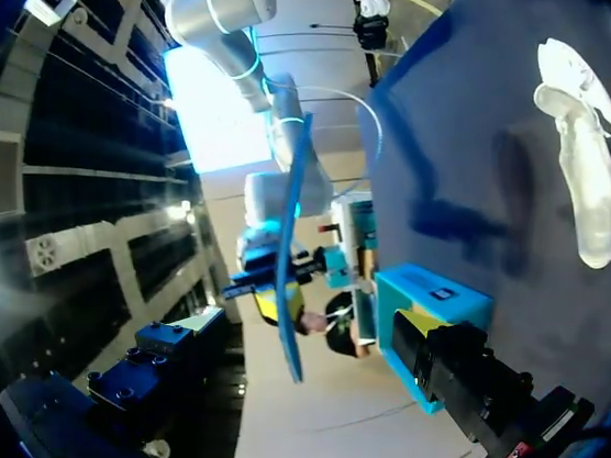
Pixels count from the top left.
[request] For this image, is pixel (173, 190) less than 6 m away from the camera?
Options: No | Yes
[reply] Yes
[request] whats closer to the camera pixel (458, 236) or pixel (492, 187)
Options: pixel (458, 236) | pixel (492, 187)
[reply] pixel (492, 187)
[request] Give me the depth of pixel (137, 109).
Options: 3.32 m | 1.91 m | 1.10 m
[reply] 3.32 m
